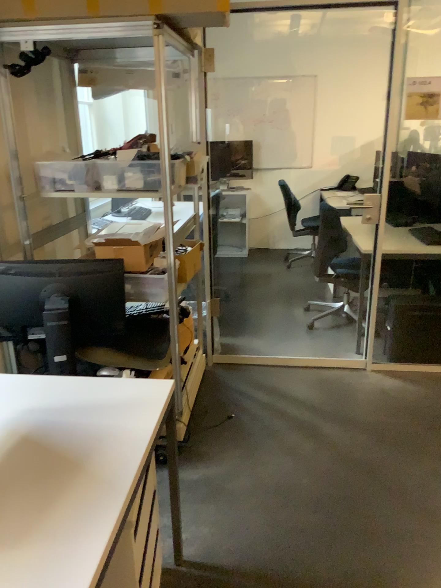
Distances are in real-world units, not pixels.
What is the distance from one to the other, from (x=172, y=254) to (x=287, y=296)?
210 cm

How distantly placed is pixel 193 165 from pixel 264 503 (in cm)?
161

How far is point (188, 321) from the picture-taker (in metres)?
2.98

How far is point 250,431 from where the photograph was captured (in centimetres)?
250

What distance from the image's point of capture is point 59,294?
204cm

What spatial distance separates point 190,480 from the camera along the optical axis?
7.09 ft

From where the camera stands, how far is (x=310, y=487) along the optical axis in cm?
210

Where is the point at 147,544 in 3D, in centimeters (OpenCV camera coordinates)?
(-22, 77, 147)

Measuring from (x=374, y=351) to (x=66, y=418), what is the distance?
87.2 inches

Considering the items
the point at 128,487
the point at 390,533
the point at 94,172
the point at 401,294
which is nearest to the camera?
the point at 128,487

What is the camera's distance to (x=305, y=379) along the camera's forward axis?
3.03 meters

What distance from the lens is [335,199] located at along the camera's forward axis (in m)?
3.34

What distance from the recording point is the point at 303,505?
2.00m

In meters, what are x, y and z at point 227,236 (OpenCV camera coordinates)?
(0.05, -0.31, 2.99)

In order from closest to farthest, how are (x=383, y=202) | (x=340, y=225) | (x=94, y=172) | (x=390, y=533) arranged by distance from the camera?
(x=390, y=533), (x=94, y=172), (x=383, y=202), (x=340, y=225)

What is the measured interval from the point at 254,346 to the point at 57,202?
160 cm

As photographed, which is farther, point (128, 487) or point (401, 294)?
point (401, 294)

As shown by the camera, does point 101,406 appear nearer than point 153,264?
Yes

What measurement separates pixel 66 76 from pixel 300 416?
7.35ft

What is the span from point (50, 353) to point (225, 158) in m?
1.50

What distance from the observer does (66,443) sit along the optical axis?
124 centimetres

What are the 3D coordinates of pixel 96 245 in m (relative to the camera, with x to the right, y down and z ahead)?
(-0.58, -0.20, 2.30)

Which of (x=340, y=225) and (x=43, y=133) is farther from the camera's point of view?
(x=340, y=225)
